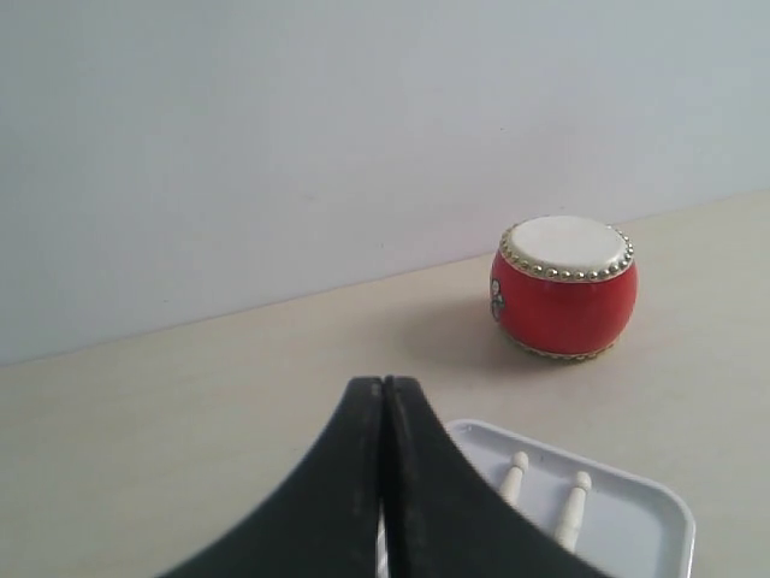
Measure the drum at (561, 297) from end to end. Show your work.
Physical size ≈ 14.6 cm
Edges: (553, 357), (573, 216)
Size in pixels = sqrt((573 - 553)^2 + (357 - 216)^2) = 142 px
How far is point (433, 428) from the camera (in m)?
0.095
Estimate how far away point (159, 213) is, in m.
0.609
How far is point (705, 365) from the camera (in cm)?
56.4
